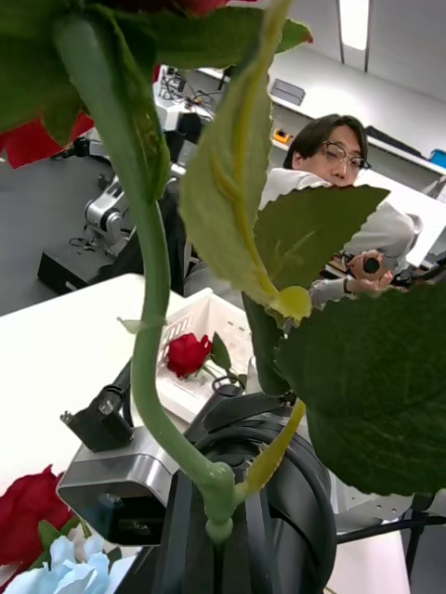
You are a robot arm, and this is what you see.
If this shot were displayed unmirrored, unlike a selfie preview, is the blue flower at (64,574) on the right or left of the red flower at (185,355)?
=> left
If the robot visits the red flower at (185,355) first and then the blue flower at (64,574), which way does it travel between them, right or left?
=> left
